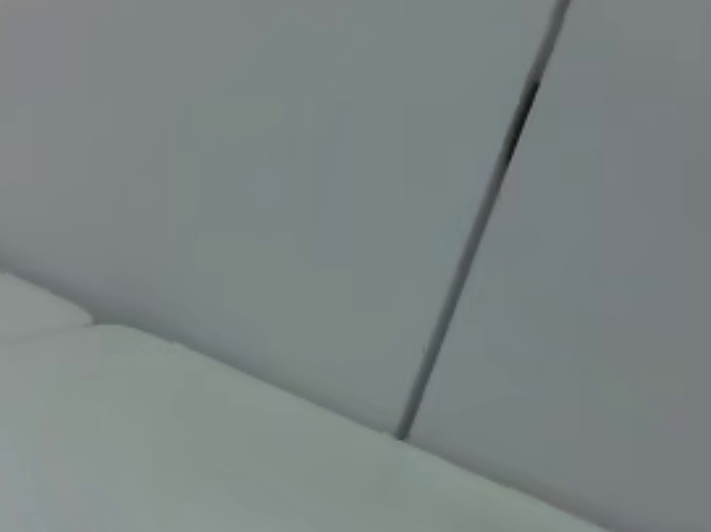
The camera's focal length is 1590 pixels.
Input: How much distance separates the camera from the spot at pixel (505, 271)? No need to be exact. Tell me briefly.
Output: That's 836 millimeters.
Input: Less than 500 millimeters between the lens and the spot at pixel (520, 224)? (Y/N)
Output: N
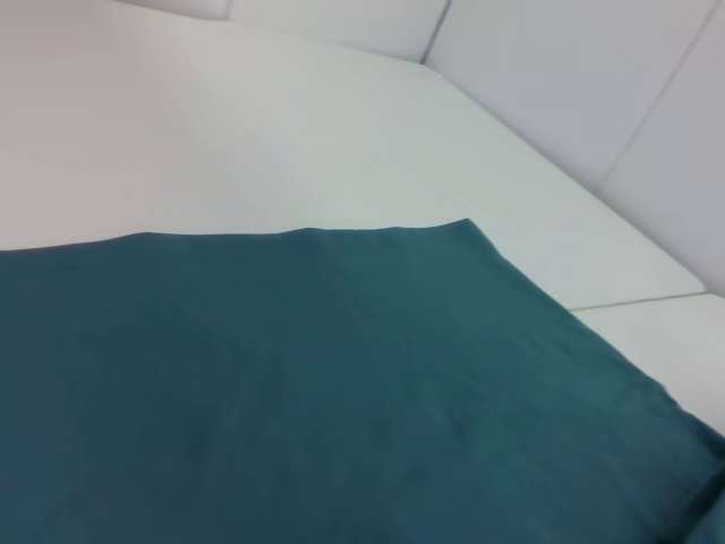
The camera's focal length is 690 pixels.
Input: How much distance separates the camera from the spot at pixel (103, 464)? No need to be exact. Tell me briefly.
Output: That's 310 millimeters.
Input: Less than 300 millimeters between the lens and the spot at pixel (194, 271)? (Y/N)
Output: N
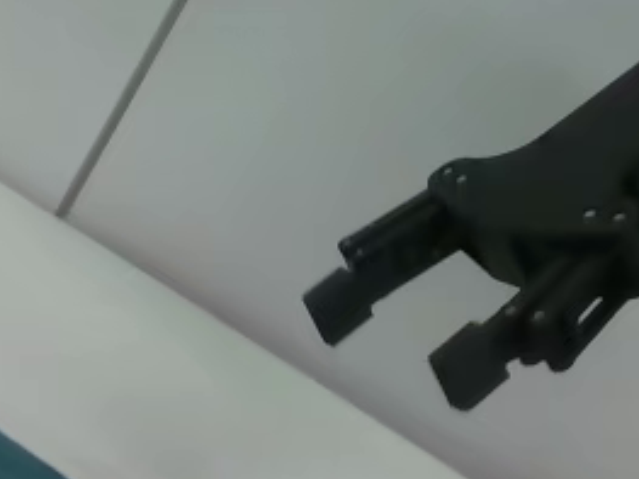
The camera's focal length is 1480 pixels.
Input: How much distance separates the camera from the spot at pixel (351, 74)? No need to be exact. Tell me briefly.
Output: That's 799 millimeters.
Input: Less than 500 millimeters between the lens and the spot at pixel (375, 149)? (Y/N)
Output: N
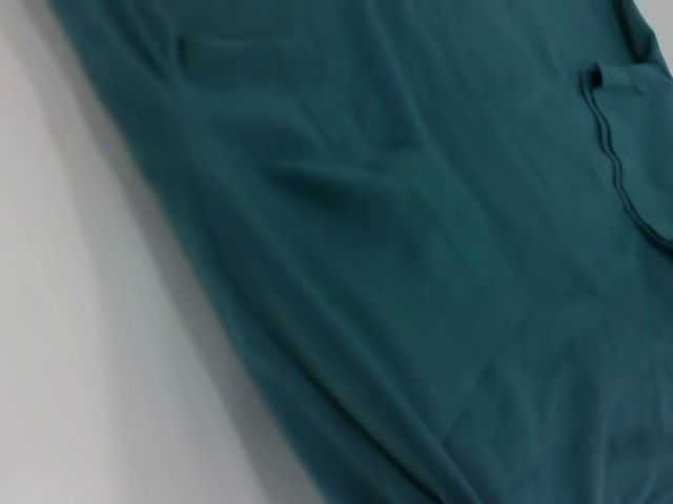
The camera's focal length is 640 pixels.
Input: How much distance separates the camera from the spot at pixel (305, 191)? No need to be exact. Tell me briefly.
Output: That's 302 millimeters.
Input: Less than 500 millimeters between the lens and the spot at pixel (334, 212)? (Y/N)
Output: Y
